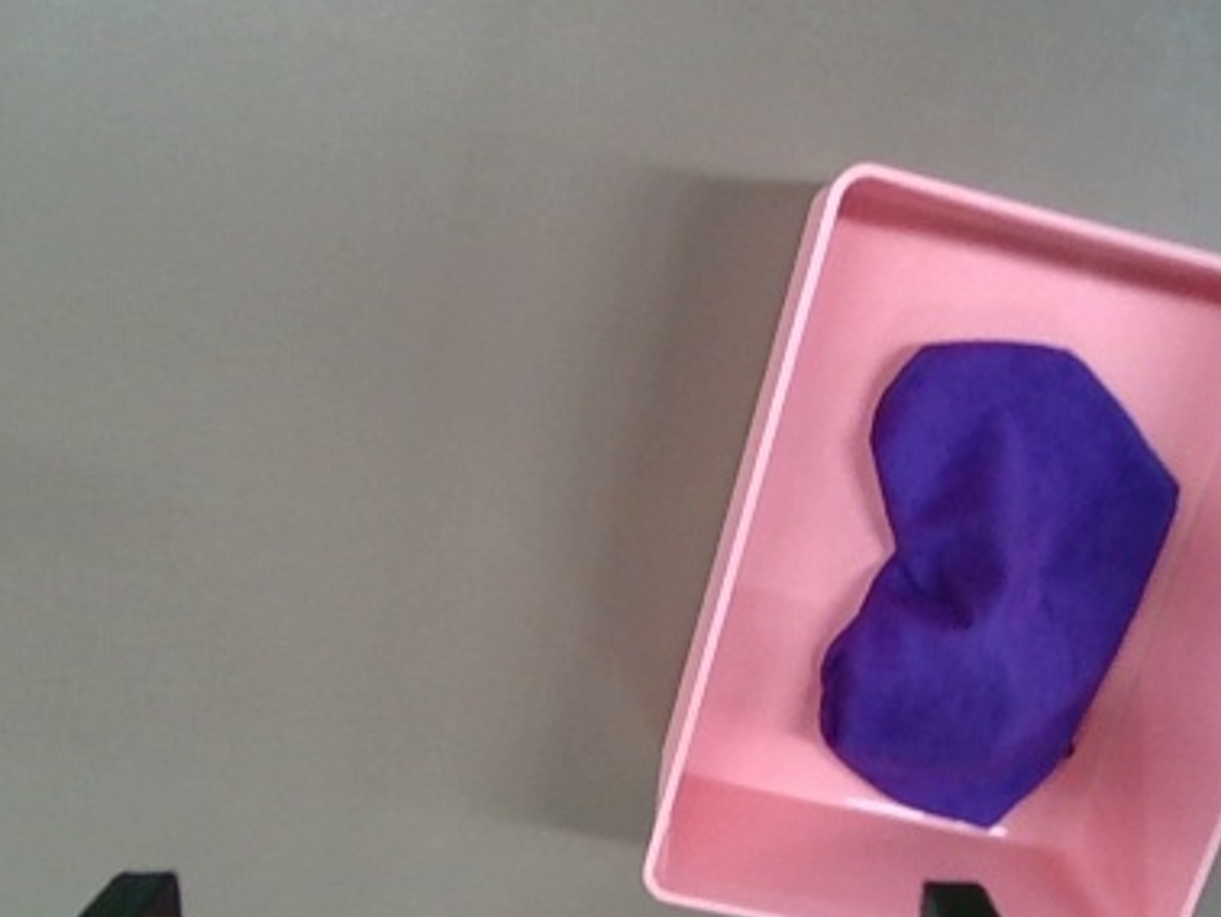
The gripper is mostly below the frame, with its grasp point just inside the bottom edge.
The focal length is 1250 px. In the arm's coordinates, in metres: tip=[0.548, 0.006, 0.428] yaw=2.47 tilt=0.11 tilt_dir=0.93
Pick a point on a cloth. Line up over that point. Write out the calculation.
Cloth: pixel (999, 579)
Spot straight below the gripper: (610, 378)
Offset right in the picture ≈ 0.176 m
Offset up in the picture ≈ -0.091 m
Picture right, in the arm's axes = (cos(yaw), sin(yaw)) = (cos(2.47), sin(2.47)) = (-0.783, 0.622)
Picture up, in the arm's axes = (-sin(yaw), cos(yaw)) = (-0.622, -0.783)
Move = offset right × picture right + offset up × picture up = 0.176 × (-0.783, 0.622) + (-0.091) × (-0.622, -0.783) = (-0.081, 0.181) m
New position = tip + move = (0.548, 0.006) + (-0.081, 0.181) = (0.467, 0.187) m
Length of the move = √((-0.081)² + 0.181²) = 0.198 m
Already lined up (within 0.02 m)? 0.198 ≥ 0.02, so no
